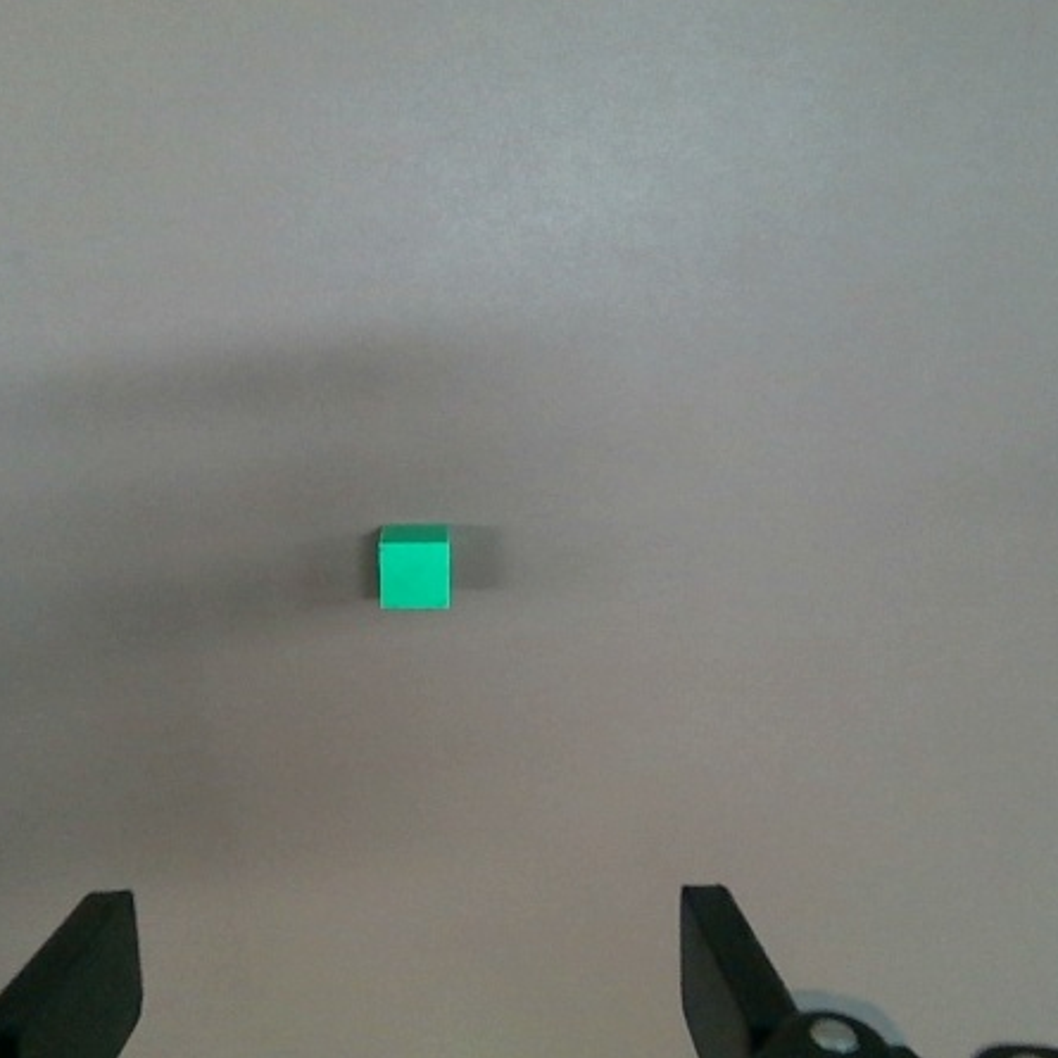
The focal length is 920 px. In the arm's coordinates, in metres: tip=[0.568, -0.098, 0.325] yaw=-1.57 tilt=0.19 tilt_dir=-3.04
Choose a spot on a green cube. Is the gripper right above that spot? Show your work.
Green cube: at (414, 550)
Spot straight below the gripper: (431, 490)
Gap right in the picture ≈ -0.008 m
Gap up in the picture ≈ -0.023 m
Picture right, in the arm's axes = (cos(yaw), sin(yaw)) = (cos(-1.57), sin(-1.57)) = (0.001, -1.000)
Picture up, in the arm's axes = (-sin(yaw), cos(yaw)) = (1.000, 0.001)
Move = gap right · picture right + gap up · picture up = -0.008 · (0.001, -1.000) + (-0.023) · (1.000, 0.001) = (-0.023, 0.008) m
Target = tip + move = (0.568, -0.098) + (-0.023, 0.008) = (0.545, -0.090) m
Length of the move = √((-0.023)² + 0.008²) = 0.024 m
Lined up (within 0.02 m)? 0.024 ≥ 0.02, so no
